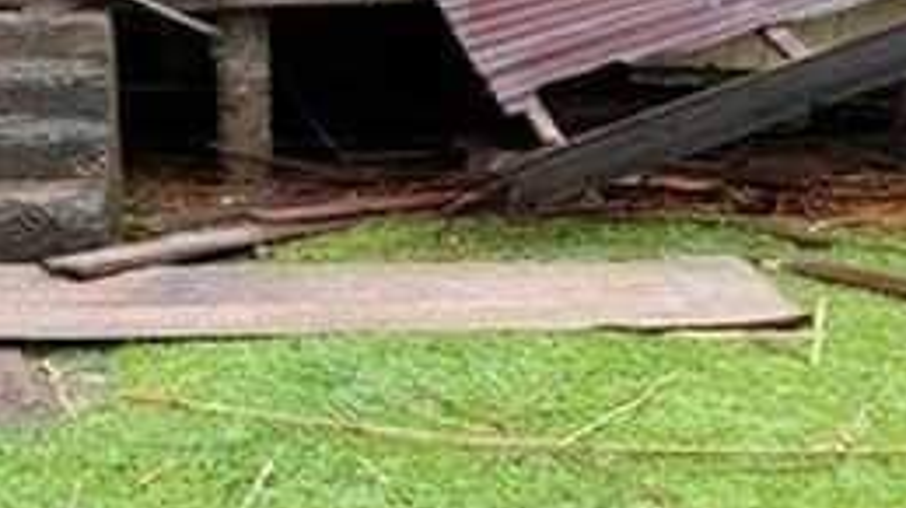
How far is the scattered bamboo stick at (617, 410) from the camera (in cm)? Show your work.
Edges: (568, 442), (671, 380)
Real size ≈ 25.2 cm
Apparent size = √((671 - 568)² + (442 - 380)²) = 120 px
Focal length ≈ 1900 px
Distance from the camera = focal length · real size / apparent size = 1900 · 25.2 / 120 = 399.0 cm
